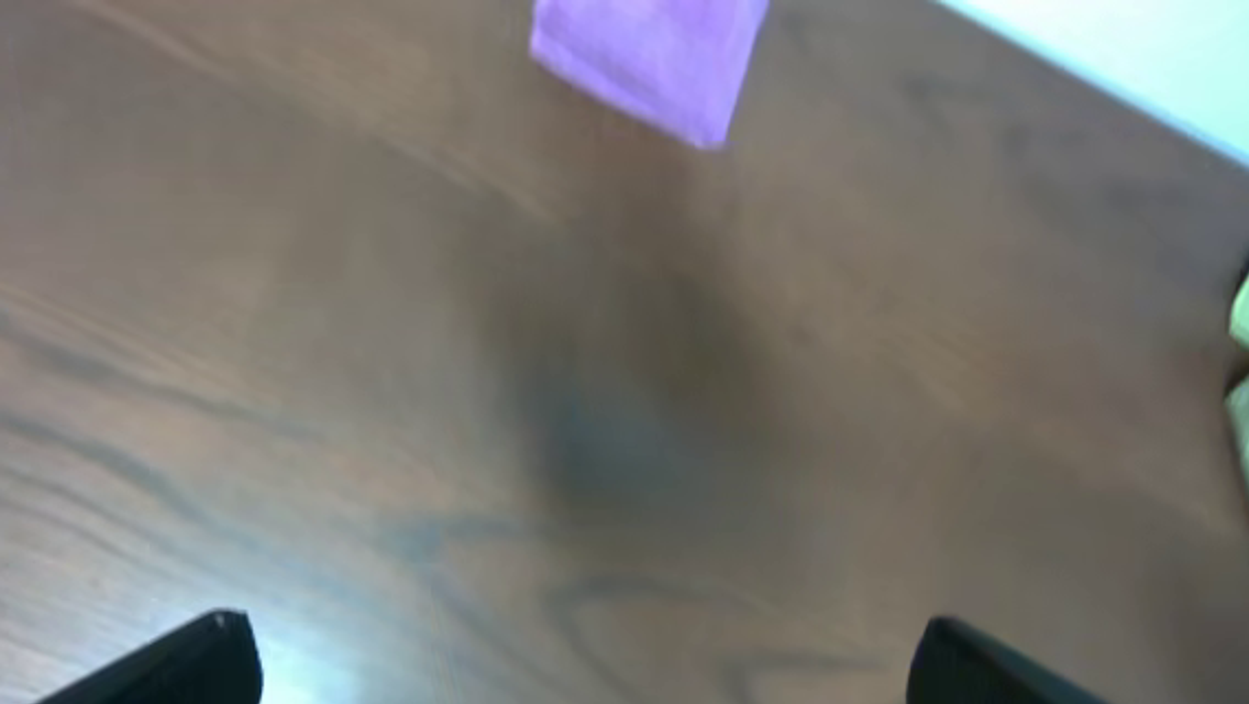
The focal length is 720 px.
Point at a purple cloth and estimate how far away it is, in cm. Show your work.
Pixel: (651, 53)
Endpoints: (557, 73), (744, 73)
Size in pixels = 744 − 557 = 187 px
Real size ≈ 13.0 cm
Distance from the camera = focal length × real size ÷ size in pixels = 720 × 13.0 ÷ 187 = 50.1 cm
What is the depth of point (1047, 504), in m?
0.49
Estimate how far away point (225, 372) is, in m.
0.39
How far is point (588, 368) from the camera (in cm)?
44.2
